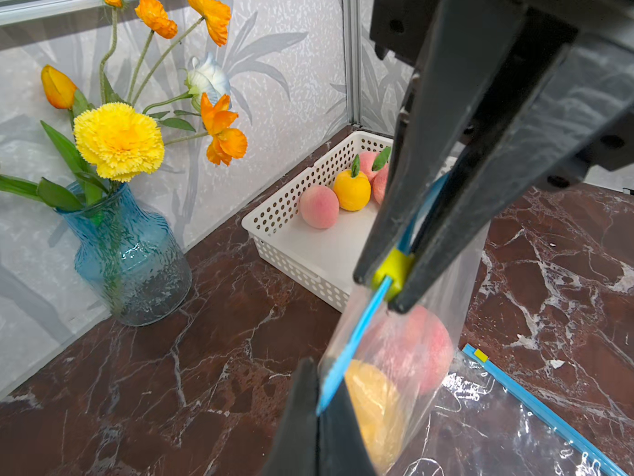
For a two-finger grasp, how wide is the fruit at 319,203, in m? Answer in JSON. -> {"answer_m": 0.072}
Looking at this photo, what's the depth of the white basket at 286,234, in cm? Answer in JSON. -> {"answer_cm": 57.4}
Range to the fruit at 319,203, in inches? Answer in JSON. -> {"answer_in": 21.3}
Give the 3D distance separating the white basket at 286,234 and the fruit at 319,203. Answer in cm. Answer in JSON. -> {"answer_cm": 8.8}
